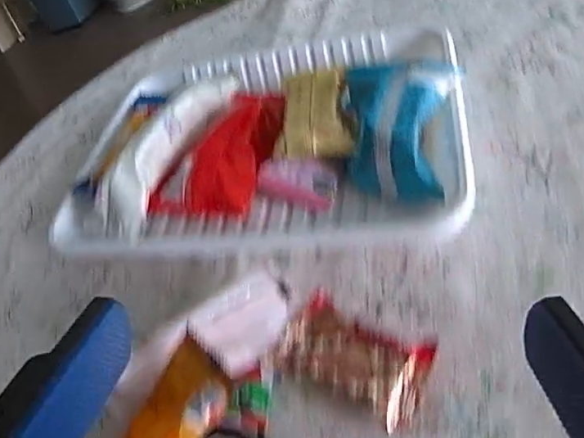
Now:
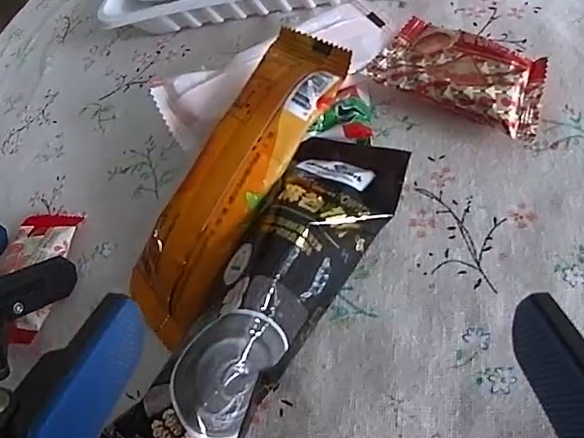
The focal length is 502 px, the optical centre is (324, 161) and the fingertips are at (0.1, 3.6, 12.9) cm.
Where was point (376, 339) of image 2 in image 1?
out of view
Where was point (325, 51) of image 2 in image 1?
[215, 367]
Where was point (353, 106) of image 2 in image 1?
[253, 393]
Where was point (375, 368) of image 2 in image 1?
out of view
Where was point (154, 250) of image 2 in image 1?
out of view
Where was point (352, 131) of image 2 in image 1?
[249, 421]
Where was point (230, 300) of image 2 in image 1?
out of view
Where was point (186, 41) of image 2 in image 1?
[128, 266]
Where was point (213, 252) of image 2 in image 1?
out of view
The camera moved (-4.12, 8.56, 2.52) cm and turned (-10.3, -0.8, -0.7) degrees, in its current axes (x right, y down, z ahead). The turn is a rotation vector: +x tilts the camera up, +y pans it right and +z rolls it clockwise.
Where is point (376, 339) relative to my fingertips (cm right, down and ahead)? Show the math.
In image 1: out of view, so can't triangulate
Estimated depth ≈ 15.5 cm
Right of the camera ≈ 1.7 cm
Down from the camera ≈ 5.8 cm
From the fingertips = (right, down, depth) - fingertips = (1.7, 5.8, 15.5) - (0.1, 3.6, 12.9) = (1.6, 2.2, 2.6) cm
Would closing now pinch that exact spot? no
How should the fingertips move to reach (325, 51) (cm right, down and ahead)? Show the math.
In image 1: (215, 367)
Lens distortion: too large to triangulate
Estimated depth ≈ 17.3 cm
Right of the camera = (x - centre x) · depth / focal length = (325 - 324) · 17.3 / 502 = 0.0 cm
Down from the camera = (y - centre y) · depth / focal length = (51 - 161) · 17.3 / 502 = -3.8 cm
From the fingertips = (right, down, depth) - fingertips = (0.0, -3.8, 17.3) - (0.1, 3.6, 12.9) = (-0.1, -7.4, 4.4) cm
Would closing now pinch that exact spot? no
